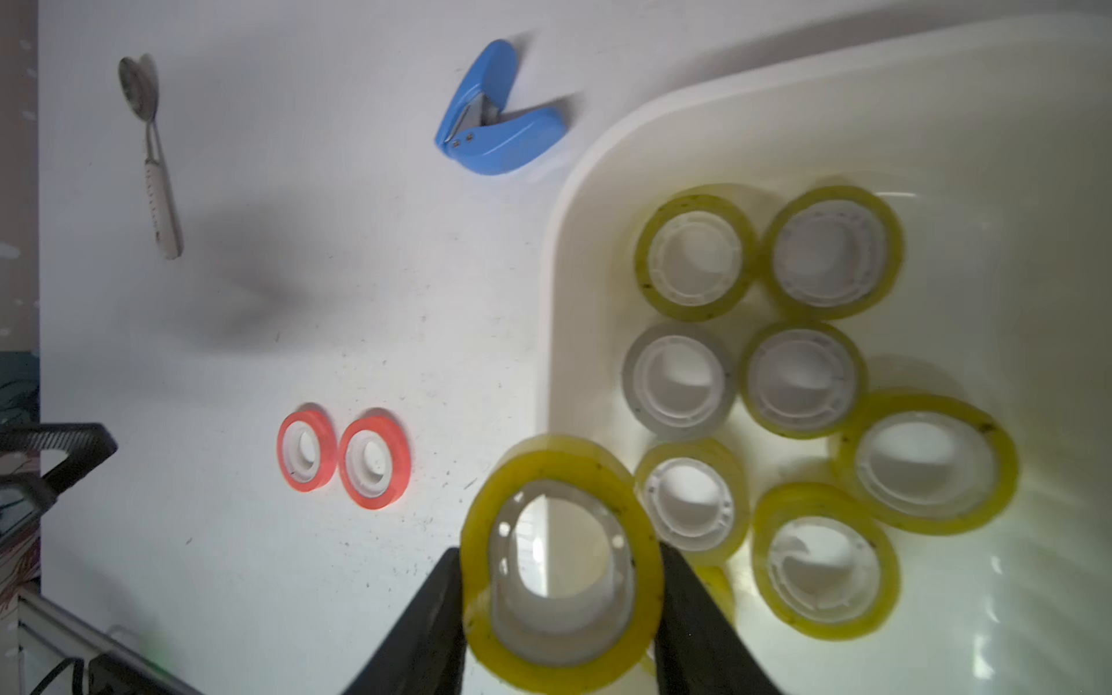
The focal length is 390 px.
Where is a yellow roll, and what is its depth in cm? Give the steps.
Position in the image: (565, 467)
Endpoints: (461, 568), (661, 559)
Apparent size = √((661 − 461)² + (568 − 559)²) = 200 px
Physical size ≈ 3.9 cm
Depth = focal length × physical size ÷ apparent size = 390 × 3.9 ÷ 200 = 7.6 cm
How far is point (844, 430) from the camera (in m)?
0.144
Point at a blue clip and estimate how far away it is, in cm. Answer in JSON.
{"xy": [488, 146], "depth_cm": 19.2}
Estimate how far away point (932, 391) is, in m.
0.146
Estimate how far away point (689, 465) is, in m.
0.164
